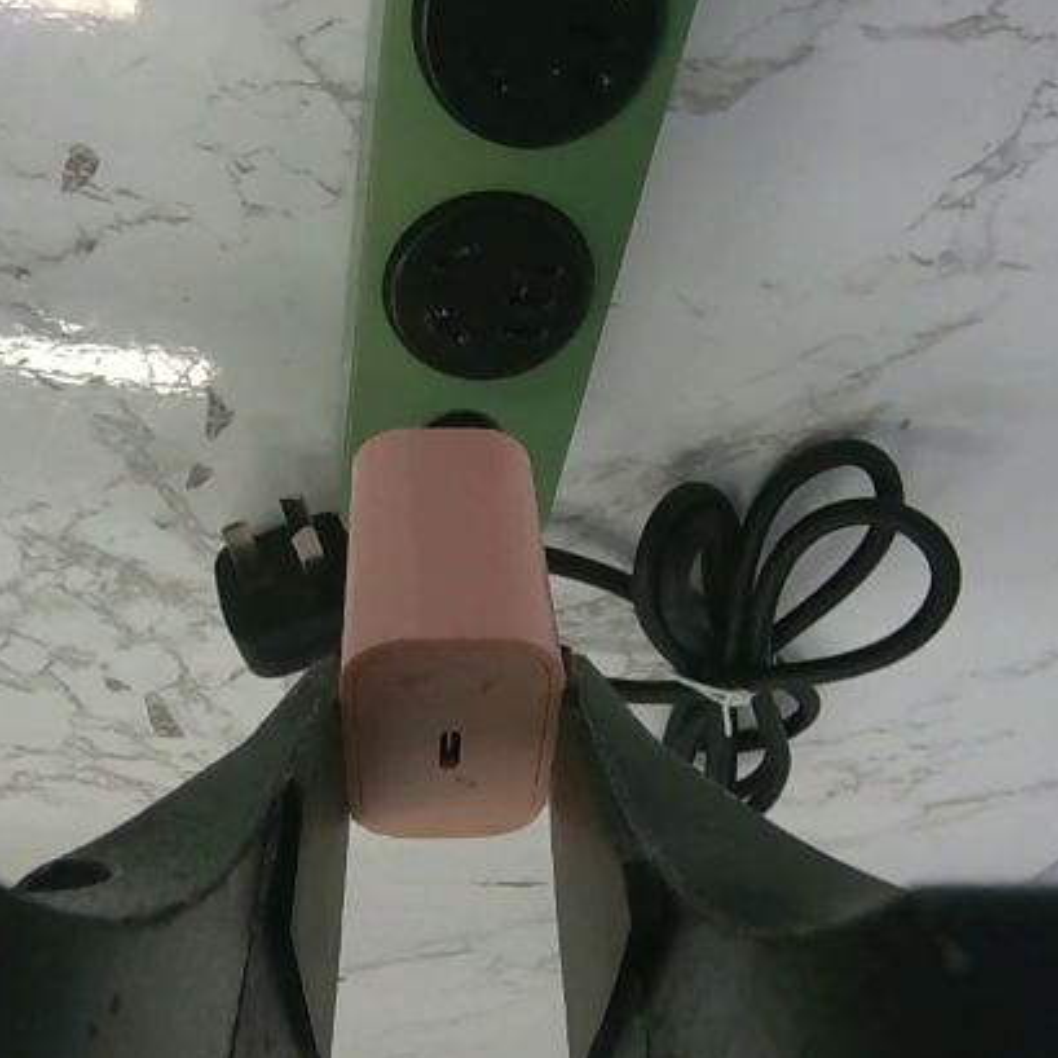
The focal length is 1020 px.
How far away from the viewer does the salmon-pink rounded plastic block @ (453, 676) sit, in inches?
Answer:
I'd say 5 inches.
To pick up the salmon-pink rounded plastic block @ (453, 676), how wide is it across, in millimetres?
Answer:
I'd say 26 millimetres.
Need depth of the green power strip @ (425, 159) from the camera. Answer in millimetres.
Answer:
The green power strip @ (425, 159) sits about 160 millimetres away.
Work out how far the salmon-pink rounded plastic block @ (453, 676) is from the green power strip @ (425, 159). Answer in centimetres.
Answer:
Around 9 centimetres, point to point.
